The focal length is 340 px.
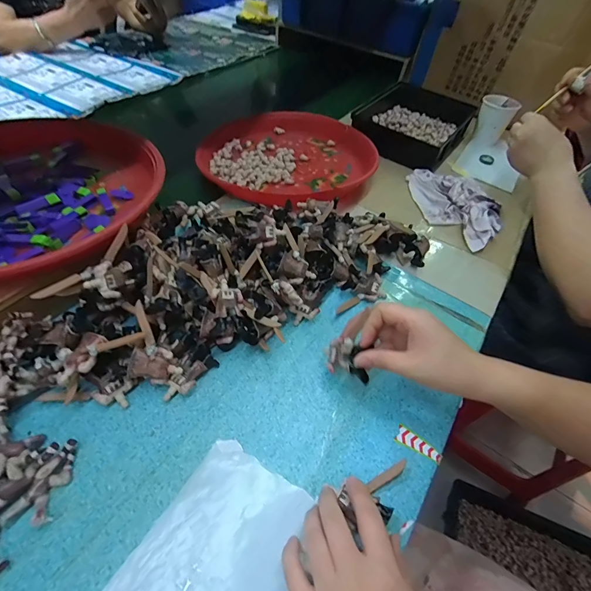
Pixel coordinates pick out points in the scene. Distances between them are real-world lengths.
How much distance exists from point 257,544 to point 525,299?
0.577m

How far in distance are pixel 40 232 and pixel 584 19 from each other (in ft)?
2.927

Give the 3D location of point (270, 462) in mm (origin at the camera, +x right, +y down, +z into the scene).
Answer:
(-23, 157, 316)

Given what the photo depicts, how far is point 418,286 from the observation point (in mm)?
470

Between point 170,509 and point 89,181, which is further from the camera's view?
point 89,181

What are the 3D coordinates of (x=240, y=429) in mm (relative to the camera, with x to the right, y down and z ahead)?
(-54, 132, 331)

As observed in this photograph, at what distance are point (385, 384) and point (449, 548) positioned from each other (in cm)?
25.0

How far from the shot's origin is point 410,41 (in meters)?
0.806

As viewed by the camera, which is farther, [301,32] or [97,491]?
[301,32]

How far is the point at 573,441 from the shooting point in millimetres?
313

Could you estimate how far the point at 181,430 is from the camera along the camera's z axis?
32.6cm

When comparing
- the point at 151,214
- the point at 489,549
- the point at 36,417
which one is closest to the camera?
the point at 36,417

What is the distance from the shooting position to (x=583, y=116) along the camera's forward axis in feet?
1.919

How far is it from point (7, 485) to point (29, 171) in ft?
1.213

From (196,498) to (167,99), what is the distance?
3.564 feet

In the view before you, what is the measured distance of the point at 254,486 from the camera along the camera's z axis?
300 millimetres

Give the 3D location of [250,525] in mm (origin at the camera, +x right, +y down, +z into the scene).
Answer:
(-38, 192, 281)

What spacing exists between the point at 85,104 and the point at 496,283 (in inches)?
33.59

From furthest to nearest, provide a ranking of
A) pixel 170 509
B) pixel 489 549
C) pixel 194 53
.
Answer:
1. pixel 194 53
2. pixel 489 549
3. pixel 170 509

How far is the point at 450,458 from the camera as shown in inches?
37.68

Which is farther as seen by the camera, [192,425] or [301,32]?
[301,32]

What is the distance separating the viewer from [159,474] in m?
0.300

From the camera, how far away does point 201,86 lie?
3.462ft
